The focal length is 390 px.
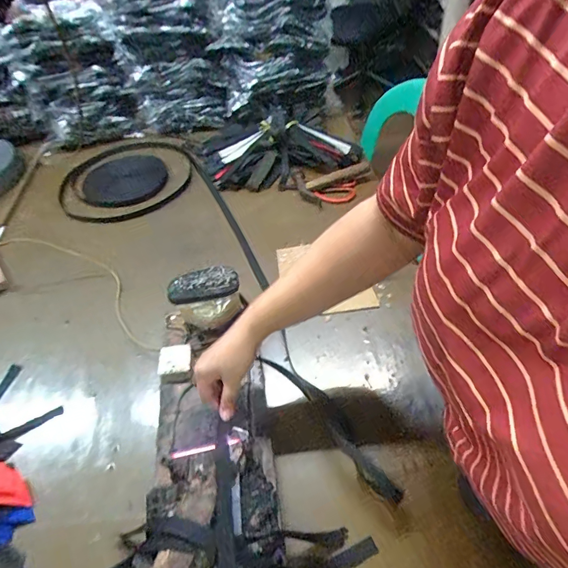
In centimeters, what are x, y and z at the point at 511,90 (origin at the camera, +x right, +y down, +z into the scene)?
(12.3, -10.5, 21.4)

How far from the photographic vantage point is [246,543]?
1.375ft

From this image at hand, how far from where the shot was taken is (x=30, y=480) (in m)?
0.508

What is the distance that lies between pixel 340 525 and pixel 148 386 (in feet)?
1.089

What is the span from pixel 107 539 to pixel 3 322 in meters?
0.431

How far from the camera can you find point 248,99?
39.51 inches

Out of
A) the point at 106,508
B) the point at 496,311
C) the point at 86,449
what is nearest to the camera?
the point at 496,311

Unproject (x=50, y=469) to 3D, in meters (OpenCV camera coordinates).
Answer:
(-0.311, 0.246, 0.523)

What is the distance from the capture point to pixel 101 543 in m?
0.470

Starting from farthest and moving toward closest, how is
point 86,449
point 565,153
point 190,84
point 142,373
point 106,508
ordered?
point 190,84
point 142,373
point 86,449
point 106,508
point 565,153

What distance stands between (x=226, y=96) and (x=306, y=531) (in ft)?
3.252

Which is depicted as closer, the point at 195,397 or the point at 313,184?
the point at 195,397

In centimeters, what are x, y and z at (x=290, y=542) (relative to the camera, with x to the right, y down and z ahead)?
(0.7, 28.6, 43.5)

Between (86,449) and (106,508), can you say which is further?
(86,449)

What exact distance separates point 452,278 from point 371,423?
35.4 cm

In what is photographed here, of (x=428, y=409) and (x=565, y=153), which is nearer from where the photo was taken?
(x=565, y=153)

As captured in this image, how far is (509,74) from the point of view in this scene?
21.3cm

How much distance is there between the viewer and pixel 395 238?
43.6 centimetres

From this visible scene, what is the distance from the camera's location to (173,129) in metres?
1.084

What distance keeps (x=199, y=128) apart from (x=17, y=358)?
2.407 ft

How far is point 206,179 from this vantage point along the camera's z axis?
3.071 feet

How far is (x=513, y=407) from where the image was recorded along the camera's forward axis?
217 millimetres

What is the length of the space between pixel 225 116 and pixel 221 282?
2.242 feet
